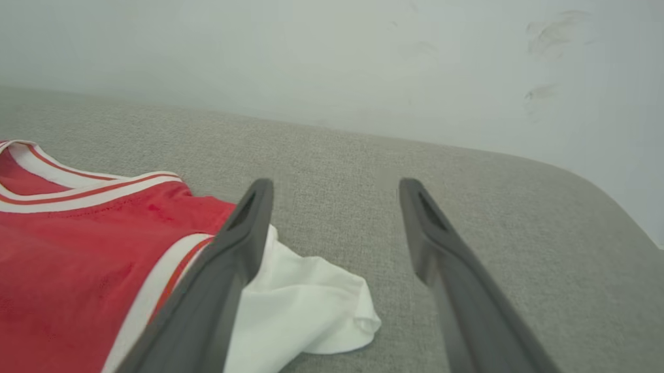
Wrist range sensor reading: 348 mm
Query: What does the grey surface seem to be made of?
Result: It seems to be covered in fabric.
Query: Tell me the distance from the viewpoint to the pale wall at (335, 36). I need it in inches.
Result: Around 19.1 inches
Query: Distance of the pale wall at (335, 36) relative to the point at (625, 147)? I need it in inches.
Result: Around 21.4 inches
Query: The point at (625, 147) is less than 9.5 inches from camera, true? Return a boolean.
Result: False
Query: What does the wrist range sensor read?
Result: The wrist range sensor reads 348 mm.
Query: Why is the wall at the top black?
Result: The wall at the top isn't black; it is a pale, whitish colour.
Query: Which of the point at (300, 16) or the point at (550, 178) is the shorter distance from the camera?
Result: The point at (550, 178)
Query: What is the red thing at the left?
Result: Garment
